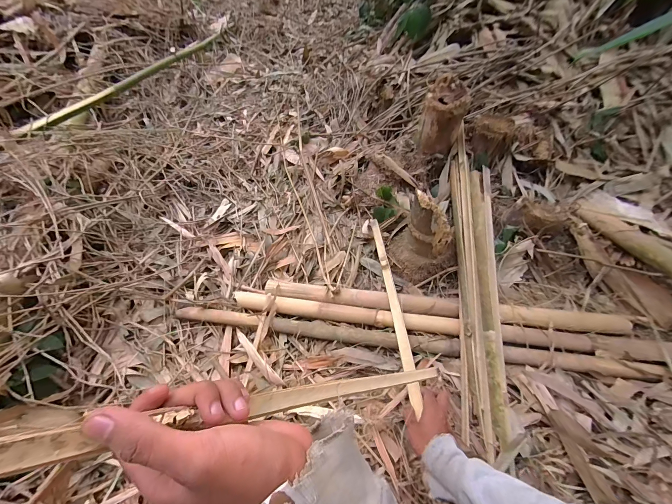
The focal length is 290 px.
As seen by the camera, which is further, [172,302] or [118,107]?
[118,107]

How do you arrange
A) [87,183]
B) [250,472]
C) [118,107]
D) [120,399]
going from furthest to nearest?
[118,107], [87,183], [120,399], [250,472]

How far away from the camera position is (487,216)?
822 mm

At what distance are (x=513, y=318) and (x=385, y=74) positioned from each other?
1172mm

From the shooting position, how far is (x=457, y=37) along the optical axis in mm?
1356

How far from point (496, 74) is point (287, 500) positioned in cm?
135.9

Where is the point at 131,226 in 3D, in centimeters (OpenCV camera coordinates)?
(-72.3, -9.2, 101.6)

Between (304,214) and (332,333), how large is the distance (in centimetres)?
45.0

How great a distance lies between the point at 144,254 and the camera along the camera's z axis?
2.945 feet

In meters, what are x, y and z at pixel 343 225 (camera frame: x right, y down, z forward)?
(0.028, -0.098, 1.040)

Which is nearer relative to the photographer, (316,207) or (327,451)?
(327,451)

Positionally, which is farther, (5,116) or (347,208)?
(5,116)

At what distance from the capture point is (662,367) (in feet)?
2.097

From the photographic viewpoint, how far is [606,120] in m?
0.933

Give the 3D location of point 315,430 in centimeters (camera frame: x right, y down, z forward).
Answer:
(-1.7, 15.3, 24.4)

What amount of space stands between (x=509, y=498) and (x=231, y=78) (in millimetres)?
2156

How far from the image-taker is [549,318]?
0.704m

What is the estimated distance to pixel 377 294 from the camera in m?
0.770

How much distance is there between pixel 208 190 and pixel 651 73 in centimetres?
160.2

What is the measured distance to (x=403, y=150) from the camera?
3.292ft

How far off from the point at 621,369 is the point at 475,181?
0.583 m

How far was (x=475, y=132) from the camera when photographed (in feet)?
3.074

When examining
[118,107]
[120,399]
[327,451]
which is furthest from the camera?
[118,107]
